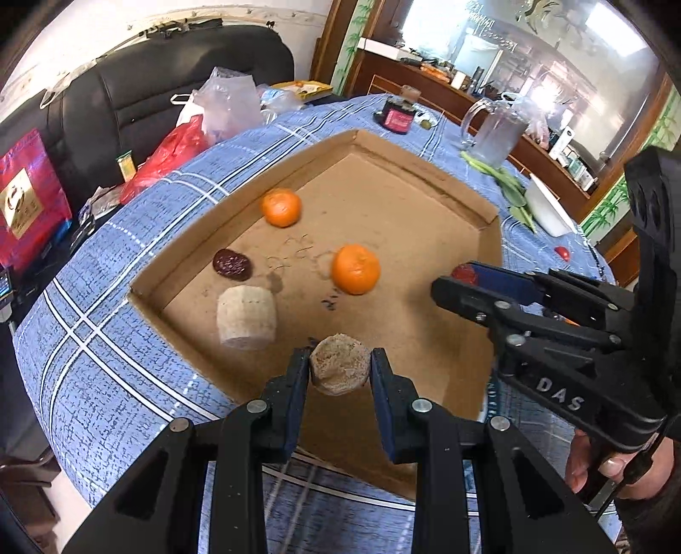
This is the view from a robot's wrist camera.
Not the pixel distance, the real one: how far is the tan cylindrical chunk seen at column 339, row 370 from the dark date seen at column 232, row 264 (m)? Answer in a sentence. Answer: From the tan cylindrical chunk seen at column 339, row 370 to the dark date seen at column 232, row 264 it is 0.101 metres.
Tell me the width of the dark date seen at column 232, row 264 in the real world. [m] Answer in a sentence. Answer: The estimated width of the dark date seen at column 232, row 264 is 0.018 metres.
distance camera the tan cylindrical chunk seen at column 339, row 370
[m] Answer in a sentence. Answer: The z-distance from the camera to the tan cylindrical chunk seen at column 339, row 370 is 0.107 metres.
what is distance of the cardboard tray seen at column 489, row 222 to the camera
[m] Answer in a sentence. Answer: The image puts the cardboard tray seen at column 489, row 222 at a depth of 0.272 metres.
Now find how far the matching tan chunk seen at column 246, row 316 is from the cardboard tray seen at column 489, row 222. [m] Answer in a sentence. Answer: The Euclidean distance from the cardboard tray seen at column 489, row 222 to the matching tan chunk seen at column 246, row 316 measures 0.287 metres.
